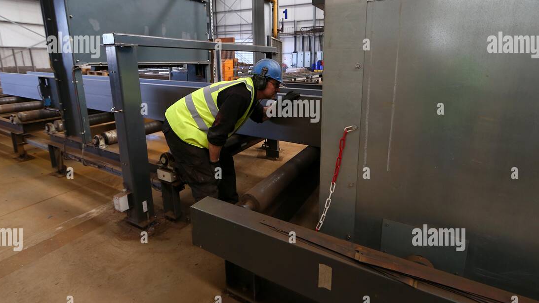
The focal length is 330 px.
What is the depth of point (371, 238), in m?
1.67
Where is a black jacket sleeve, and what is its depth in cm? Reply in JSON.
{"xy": [229, 112], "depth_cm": 220.2}
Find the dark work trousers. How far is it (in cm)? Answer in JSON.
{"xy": [202, 169], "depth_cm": 245.4}
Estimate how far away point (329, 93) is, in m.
1.63
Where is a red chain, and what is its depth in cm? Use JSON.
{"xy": [335, 174], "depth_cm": 166.7}
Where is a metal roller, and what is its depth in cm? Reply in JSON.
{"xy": [278, 181], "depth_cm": 226.2}
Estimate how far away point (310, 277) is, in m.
1.47
